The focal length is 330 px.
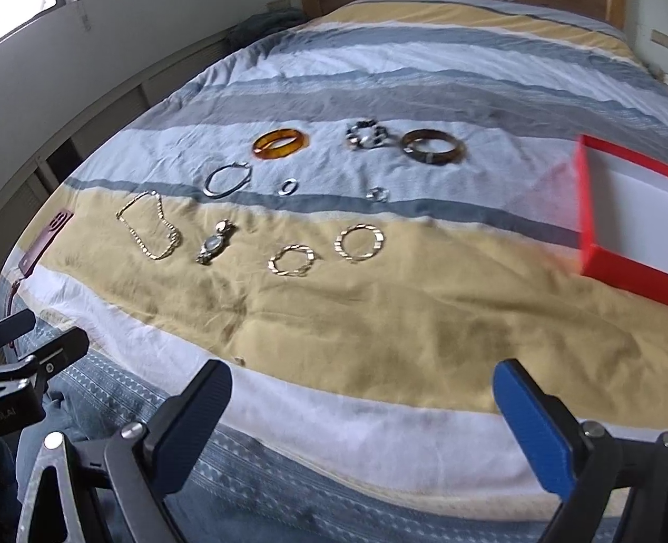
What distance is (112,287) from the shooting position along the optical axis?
12.27 inches

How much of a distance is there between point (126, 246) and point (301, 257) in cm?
24.7

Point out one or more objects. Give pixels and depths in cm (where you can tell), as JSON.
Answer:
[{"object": "empty red box", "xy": [652, 224]}, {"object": "striped bedspread", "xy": [421, 335], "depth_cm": 21.2}, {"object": "dark bangle", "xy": [432, 145]}]

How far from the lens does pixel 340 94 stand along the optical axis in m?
0.528

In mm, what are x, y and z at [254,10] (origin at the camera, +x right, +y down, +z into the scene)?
(-568, -1678, 1550)

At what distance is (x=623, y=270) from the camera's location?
18.1cm

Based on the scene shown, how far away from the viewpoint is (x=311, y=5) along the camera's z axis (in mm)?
1427

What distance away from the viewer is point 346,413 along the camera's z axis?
7.39 inches

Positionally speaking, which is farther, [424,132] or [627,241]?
[424,132]

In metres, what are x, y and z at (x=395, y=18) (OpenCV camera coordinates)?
(0.230, -1.063, 1.037)

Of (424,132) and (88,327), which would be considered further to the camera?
(424,132)

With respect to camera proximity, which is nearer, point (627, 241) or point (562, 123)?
point (627, 241)

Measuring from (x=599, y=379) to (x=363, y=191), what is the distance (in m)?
0.276

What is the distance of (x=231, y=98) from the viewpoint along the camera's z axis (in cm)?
63.2

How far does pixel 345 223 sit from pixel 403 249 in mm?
66

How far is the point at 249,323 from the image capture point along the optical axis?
24.8cm

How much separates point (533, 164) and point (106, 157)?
0.791 m

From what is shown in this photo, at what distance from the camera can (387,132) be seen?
0.391 meters
